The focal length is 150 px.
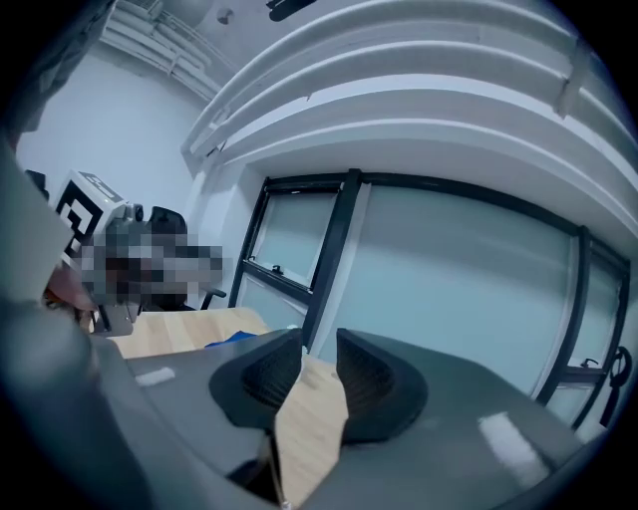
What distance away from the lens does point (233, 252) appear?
128.7cm

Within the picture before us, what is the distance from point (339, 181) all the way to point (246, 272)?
3.669 feet

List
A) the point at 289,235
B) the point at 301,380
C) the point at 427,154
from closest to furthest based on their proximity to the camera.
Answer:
the point at 301,380, the point at 427,154, the point at 289,235

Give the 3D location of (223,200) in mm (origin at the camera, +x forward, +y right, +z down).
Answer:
(1212, -886, -491)

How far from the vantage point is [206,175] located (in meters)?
1.39

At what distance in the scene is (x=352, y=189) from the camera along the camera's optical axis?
889 millimetres

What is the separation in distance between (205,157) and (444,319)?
8.483 ft

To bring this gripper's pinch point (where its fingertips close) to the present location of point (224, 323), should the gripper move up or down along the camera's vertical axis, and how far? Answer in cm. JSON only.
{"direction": "down", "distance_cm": 27.4}

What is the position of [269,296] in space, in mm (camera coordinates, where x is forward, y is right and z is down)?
(1180, -411, 355)

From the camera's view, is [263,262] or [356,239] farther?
[263,262]

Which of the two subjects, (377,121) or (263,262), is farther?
(263,262)

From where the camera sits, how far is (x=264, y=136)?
937 millimetres

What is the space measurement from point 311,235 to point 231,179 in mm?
955

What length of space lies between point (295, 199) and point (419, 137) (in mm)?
981

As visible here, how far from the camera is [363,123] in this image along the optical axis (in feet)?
1.97

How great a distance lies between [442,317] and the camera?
24.40 inches

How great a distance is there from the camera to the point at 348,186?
2.966 ft

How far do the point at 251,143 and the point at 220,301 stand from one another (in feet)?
4.86

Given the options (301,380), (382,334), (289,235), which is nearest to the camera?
(301,380)

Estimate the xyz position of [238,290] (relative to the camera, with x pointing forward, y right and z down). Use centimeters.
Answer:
(137.8, -80.9, 37.1)

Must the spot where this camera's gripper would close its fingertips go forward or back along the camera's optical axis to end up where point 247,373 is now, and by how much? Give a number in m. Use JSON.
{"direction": "back", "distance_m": 0.053}

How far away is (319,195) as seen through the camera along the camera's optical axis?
1101 millimetres

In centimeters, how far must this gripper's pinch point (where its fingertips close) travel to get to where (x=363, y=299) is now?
81.8

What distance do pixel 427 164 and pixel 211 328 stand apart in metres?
1.29

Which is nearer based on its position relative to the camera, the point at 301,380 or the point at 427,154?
the point at 301,380

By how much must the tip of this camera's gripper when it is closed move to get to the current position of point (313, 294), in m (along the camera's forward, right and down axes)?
(0.787, -0.028, 0.197)

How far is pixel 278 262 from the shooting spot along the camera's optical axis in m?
1.23
